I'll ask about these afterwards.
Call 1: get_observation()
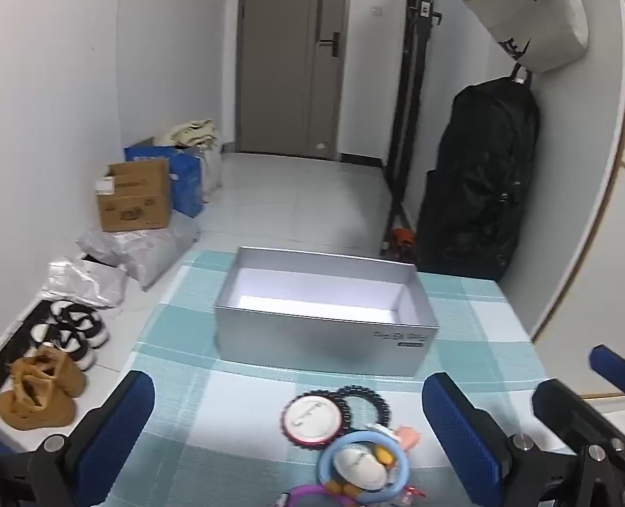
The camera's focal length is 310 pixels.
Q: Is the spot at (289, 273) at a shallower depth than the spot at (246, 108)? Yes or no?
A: yes
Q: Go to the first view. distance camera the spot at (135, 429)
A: 7.5 centimetres
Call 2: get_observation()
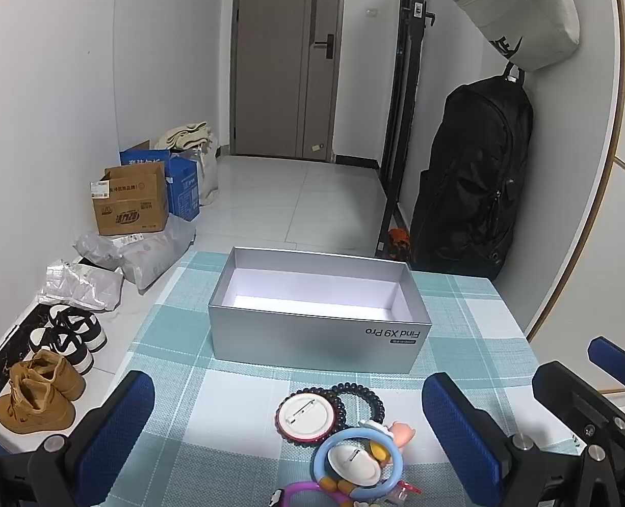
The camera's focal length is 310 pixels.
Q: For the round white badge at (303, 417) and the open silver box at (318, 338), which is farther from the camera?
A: the open silver box
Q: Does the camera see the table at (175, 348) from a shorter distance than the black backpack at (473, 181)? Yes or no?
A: yes
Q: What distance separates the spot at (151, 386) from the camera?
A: 9.2 centimetres
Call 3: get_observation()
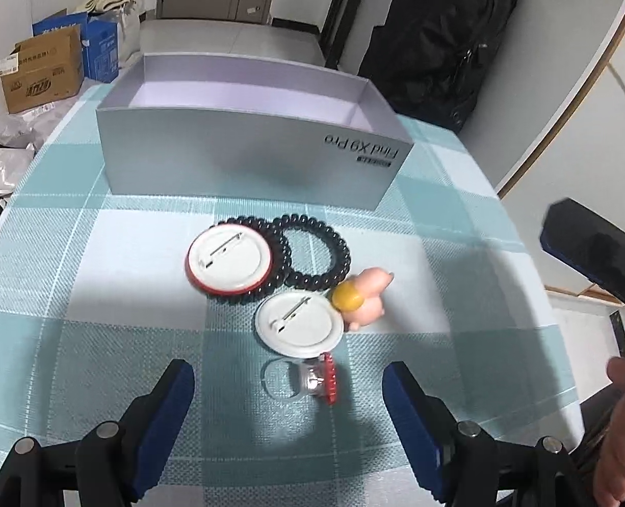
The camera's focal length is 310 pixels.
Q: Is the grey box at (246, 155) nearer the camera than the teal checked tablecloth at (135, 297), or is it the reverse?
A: the teal checked tablecloth
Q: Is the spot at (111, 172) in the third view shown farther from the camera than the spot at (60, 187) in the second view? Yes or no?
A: no
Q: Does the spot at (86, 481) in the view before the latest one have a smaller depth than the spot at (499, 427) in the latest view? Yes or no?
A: yes
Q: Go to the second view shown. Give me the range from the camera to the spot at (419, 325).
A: 23.8 centimetres
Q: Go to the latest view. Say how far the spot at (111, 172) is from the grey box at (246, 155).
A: 8.3 centimetres
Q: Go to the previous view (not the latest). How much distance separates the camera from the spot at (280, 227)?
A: 142.7 centimetres
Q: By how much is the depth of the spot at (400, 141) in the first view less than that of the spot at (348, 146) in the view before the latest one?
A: 38.1 centimetres
